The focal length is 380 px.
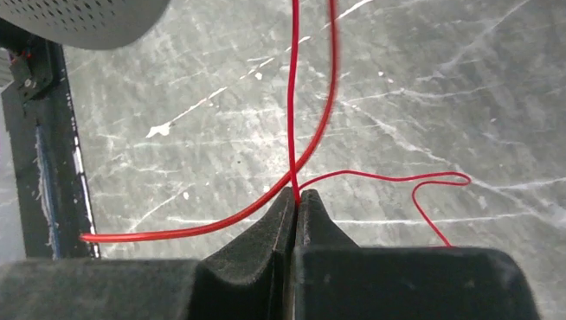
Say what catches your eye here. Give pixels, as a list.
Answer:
- thin red cable (291, 75)

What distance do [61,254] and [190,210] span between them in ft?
0.639

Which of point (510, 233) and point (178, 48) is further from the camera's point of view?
point (178, 48)

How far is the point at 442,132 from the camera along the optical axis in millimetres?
285

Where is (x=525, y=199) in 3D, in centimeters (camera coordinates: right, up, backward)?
(17.3, -2.8, -25.3)

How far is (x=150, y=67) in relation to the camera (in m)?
0.445

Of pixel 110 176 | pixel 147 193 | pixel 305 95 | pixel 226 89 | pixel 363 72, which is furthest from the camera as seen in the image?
pixel 110 176

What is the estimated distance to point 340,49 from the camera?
0.335m

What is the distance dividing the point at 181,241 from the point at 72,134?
0.222m

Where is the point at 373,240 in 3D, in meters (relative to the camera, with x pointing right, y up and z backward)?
(0.074, -0.065, -0.301)

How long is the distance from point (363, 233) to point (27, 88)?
49.6 cm

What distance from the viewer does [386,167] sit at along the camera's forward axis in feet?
0.993

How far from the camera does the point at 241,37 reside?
0.389 m

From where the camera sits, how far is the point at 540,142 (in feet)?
0.828

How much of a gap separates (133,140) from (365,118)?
10.65 inches

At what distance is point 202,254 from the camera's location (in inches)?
14.87

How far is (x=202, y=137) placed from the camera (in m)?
0.395

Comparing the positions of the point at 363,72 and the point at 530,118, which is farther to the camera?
the point at 363,72
